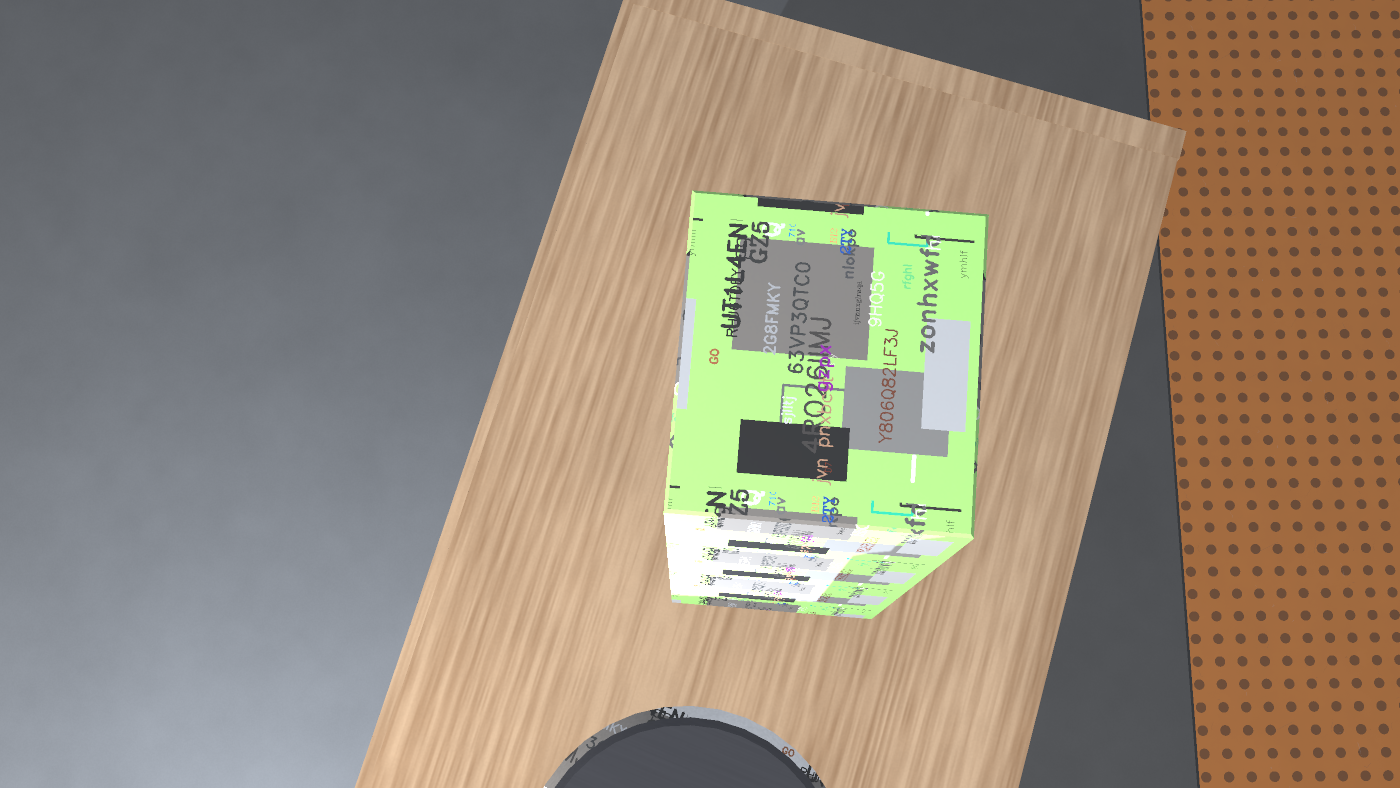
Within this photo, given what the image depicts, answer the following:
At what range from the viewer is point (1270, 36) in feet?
6.331

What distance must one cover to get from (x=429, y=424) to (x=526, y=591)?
35.8cm

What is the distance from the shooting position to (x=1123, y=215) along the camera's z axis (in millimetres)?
572

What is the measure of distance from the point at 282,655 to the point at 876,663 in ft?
1.395

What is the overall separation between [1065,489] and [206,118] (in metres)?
0.578

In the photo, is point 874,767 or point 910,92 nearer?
point 874,767

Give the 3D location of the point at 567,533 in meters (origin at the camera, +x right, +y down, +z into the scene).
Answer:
(-0.044, 0.046, 0.546)

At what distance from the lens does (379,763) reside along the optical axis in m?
0.530

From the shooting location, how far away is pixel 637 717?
0.425 m

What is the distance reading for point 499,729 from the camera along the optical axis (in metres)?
0.532

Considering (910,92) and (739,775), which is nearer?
(739,775)

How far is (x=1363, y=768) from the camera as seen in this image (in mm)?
1745

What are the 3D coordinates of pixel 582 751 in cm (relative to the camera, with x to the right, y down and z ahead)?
(-3.0, 9.2, 42.2)

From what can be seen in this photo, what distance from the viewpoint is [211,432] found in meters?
0.883

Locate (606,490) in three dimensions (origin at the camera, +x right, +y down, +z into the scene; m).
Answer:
(-0.031, 0.032, 0.550)

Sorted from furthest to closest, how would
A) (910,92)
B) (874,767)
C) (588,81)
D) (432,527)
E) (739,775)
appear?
(588,81), (432,527), (910,92), (874,767), (739,775)

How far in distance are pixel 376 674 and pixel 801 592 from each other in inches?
17.14

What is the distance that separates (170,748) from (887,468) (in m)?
0.611

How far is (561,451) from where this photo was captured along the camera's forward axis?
1.813 ft

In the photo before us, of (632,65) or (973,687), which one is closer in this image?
(973,687)

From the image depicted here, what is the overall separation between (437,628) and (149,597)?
0.384 metres

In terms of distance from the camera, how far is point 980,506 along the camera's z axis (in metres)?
0.549

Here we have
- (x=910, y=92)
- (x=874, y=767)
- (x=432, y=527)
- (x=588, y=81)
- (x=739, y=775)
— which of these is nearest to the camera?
(x=739, y=775)
